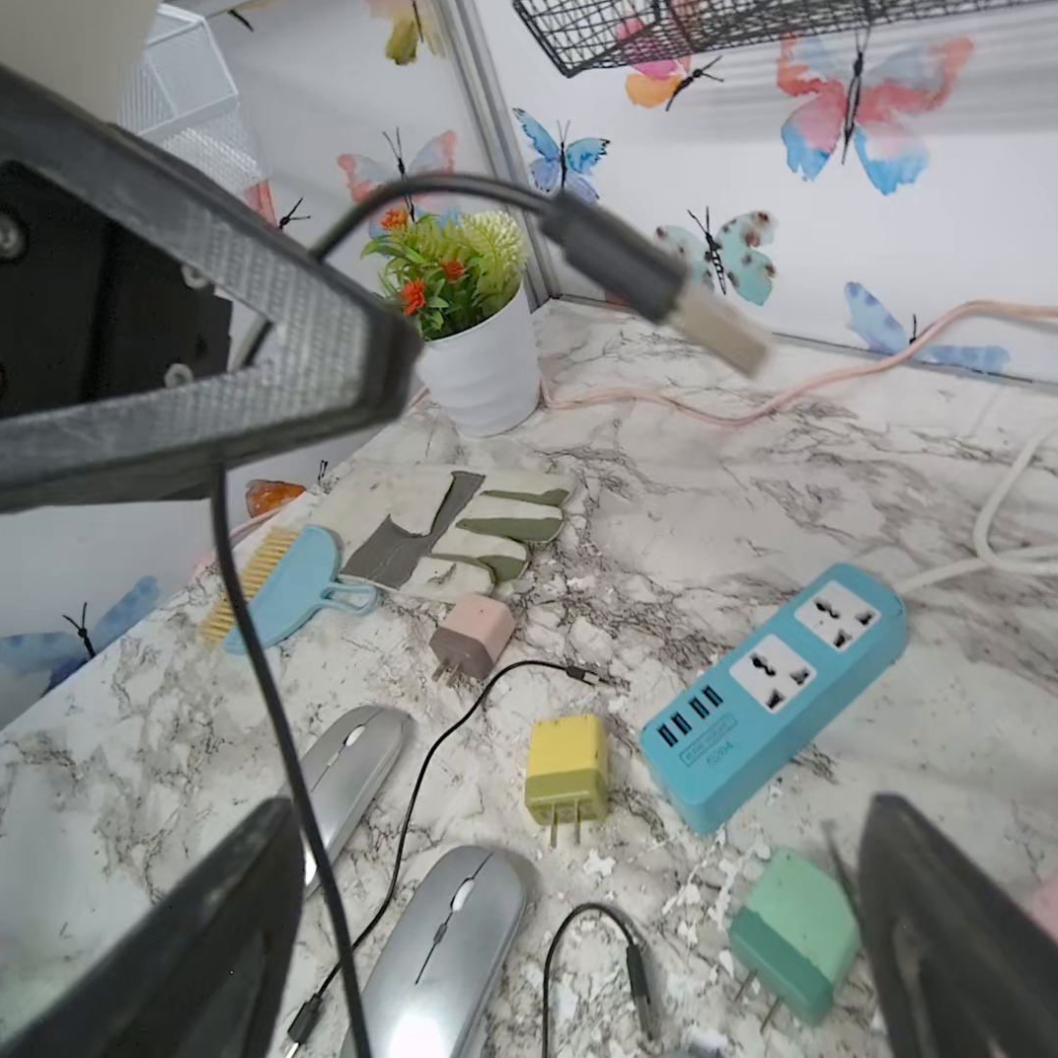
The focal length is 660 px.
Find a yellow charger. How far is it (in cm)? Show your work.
Position in the image: (566, 764)
Edge pixels: (525, 779), (608, 777)
Span in pixels = sqrt((608 - 525)**2 + (779 - 777)**2) = 83 px
True span ~ 4.5 cm
Depth = focal length * true span / span in pixels = 660 * 4.5 / 83 = 35.8 cm
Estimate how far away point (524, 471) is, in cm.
59.7
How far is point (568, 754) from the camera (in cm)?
35.6
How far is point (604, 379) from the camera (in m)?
0.668
